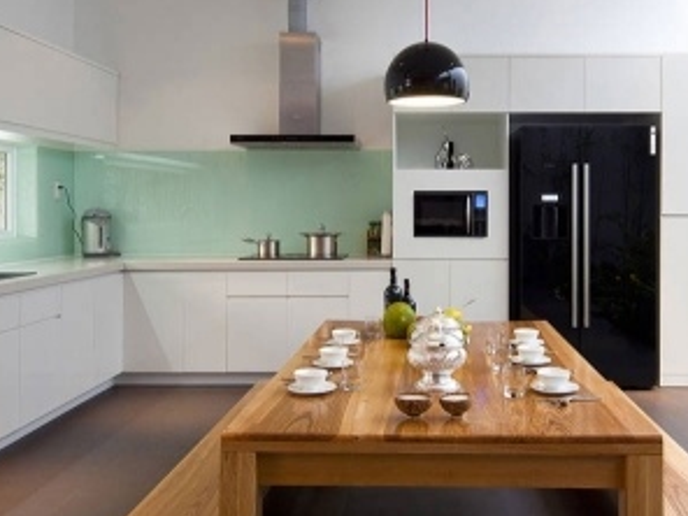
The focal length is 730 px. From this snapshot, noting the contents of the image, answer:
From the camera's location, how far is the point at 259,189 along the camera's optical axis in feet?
18.0

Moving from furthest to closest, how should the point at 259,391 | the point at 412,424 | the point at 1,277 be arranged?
the point at 1,277 → the point at 259,391 → the point at 412,424

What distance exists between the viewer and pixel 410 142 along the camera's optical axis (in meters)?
5.20

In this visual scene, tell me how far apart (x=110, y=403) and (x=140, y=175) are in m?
1.68

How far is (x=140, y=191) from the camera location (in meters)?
5.56

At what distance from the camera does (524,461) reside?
181cm

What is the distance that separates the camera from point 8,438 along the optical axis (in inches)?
156

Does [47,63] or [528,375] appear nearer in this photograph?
[528,375]

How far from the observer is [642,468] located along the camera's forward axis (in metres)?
1.75

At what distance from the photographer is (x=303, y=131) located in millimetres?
5064

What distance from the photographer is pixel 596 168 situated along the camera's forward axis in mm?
4550

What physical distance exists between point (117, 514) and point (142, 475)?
0.42 metres

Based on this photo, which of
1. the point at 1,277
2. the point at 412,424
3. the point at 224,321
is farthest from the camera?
the point at 224,321

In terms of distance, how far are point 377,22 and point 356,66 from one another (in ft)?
1.14

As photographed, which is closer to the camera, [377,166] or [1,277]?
[1,277]

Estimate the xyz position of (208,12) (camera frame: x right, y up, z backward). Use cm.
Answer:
(-96, 178, -534)

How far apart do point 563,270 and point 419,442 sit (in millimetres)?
3103

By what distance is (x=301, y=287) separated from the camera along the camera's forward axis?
4870 mm

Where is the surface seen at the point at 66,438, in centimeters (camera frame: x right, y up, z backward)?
(-144, -94, -413)

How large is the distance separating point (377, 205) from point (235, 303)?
1242 millimetres

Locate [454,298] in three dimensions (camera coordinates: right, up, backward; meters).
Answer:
(0.75, -0.27, -4.81)

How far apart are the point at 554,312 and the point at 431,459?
3.01 meters

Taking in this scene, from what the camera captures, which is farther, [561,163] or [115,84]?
[115,84]
